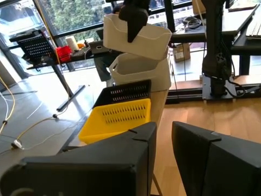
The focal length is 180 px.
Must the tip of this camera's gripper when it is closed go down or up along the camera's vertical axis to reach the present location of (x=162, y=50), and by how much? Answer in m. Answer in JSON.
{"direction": "up", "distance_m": 0.155}

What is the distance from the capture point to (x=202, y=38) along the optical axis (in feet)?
3.546

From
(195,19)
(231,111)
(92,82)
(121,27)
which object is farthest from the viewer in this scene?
(92,82)

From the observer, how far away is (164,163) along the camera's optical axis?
51.9 centimetres

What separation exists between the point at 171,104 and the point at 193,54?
8.615ft

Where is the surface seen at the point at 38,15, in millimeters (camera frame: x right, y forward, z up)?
(-1837, 3748, 1664)

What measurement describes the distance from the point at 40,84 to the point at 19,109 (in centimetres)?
108.0

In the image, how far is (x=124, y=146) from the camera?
0.062 meters

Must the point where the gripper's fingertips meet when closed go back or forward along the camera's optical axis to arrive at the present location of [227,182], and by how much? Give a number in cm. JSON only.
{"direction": "back", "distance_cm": 6.2}

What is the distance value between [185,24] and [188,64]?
5.282 ft

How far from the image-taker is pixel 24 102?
12.426ft

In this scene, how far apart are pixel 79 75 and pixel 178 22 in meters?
3.095

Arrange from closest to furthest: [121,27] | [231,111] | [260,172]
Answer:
1. [260,172]
2. [121,27]
3. [231,111]

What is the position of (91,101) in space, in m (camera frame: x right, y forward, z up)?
(-0.652, 3.040, -0.060)

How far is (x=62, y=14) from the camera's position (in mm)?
3496

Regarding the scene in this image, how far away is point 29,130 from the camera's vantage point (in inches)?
109.75

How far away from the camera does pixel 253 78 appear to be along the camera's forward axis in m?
0.712

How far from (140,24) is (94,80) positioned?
3323 millimetres

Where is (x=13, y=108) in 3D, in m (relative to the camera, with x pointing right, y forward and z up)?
(-2.276, 3.668, -0.198)

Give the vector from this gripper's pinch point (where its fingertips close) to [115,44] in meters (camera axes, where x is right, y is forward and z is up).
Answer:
(-0.062, 0.396, 0.170)

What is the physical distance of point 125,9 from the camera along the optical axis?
373mm

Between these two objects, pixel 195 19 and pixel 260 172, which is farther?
pixel 195 19

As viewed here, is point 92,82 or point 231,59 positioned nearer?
point 231,59

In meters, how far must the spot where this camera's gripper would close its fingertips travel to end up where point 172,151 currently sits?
0.477

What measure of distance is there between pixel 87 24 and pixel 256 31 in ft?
10.311

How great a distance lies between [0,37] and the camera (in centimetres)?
419.7
